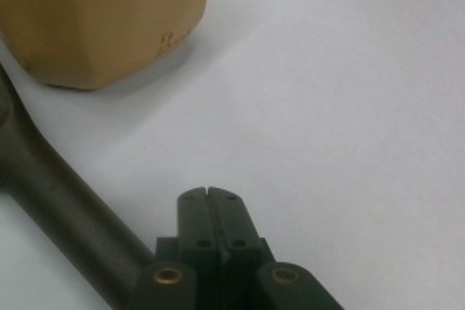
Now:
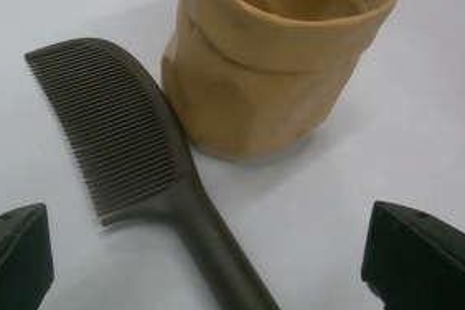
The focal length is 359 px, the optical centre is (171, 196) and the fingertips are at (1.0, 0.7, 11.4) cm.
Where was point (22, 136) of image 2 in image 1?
out of view
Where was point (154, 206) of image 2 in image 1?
out of view
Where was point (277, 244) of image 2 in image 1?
[157, 184]
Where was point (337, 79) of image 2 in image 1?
out of view
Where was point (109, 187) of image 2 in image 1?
out of view
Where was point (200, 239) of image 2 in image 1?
[37, 199]
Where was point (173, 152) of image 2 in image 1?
out of view
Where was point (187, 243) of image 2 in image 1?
[26, 206]
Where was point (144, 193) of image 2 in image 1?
out of view
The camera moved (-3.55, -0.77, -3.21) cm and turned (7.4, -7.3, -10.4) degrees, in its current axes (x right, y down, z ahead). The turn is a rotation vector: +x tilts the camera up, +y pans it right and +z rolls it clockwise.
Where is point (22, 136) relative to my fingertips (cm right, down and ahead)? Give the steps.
Match in image 1: out of view, so can't triangulate
Depth ~ 16.2 cm
Right of the camera = (x - centre x) * depth / focal length = (22 - 171) * 16.2 / 359 = -6.7 cm
Down from the camera = (y - centre y) * depth / focal length = (136 - 196) * 16.2 / 359 = -2.7 cm
From the fingertips = (right, down, depth) - fingertips = (-6.7, -2.7, 16.2) - (1.0, 0.7, 11.4) = (-7.7, -3.4, 4.8) cm
Is that point where the fingertips would close? no
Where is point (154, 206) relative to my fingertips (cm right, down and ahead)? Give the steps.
Match in image 1: out of view, so can't triangulate
Depth ~ 14.5 cm
Right of the camera = (x - centre x) * depth / focal length = (154 - 171) * 14.5 / 359 = -0.7 cm
Down from the camera = (y - centre y) * depth / focal length = (206 - 196) * 14.5 / 359 = 0.4 cm
From the fingertips = (right, down, depth) - fingertips = (-0.7, 0.4, 14.5) - (1.0, 0.7, 11.4) = (-1.7, -0.3, 3.1) cm
Is that point where the fingertips would close? no
